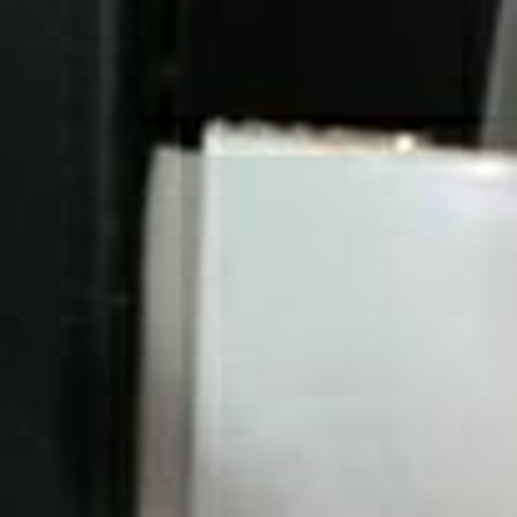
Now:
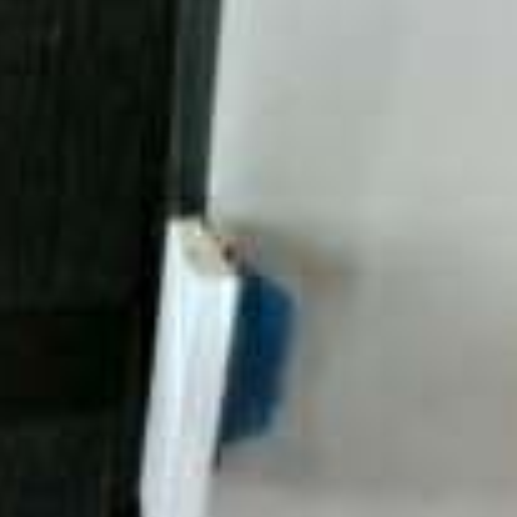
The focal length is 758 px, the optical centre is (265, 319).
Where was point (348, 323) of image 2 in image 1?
out of view
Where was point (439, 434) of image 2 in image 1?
out of view
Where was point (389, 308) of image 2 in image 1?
out of view
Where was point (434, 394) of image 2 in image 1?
out of view
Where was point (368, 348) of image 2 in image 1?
out of view
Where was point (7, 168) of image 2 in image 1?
out of view
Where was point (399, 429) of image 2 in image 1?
out of view
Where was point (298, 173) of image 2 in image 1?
out of view
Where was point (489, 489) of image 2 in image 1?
out of view
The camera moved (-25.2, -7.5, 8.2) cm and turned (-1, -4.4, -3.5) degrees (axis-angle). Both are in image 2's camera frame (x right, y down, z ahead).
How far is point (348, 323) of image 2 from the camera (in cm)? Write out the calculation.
Same point in image 1: out of view, so can't triangulate
Estimated depth ~ 12.4 cm
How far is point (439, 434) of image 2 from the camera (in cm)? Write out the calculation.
Same point in image 1: out of view, so can't triangulate
Estimated depth ~ 12.9 cm
